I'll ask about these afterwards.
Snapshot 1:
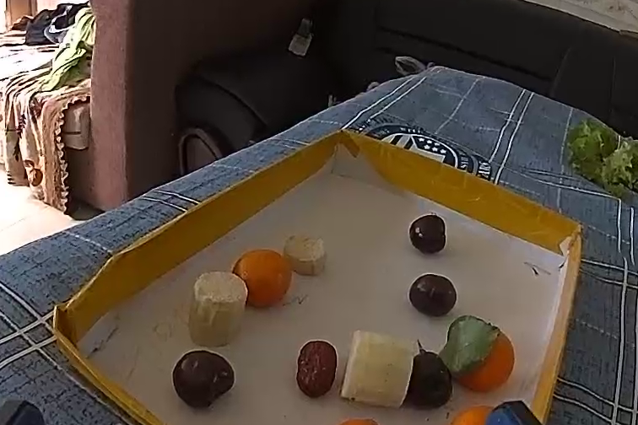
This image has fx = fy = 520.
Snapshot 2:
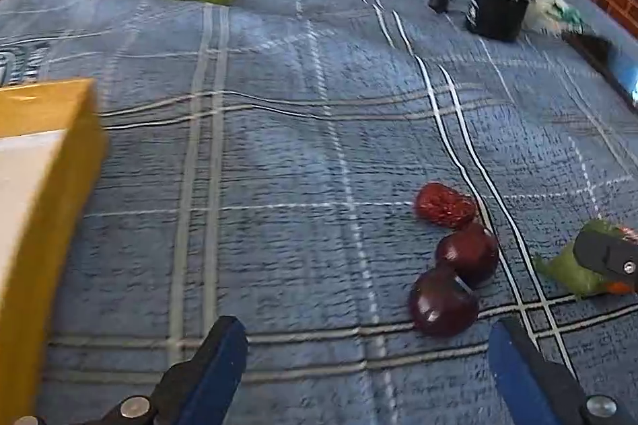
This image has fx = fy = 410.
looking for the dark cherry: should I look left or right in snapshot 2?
right
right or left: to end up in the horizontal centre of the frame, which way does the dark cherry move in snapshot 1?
right
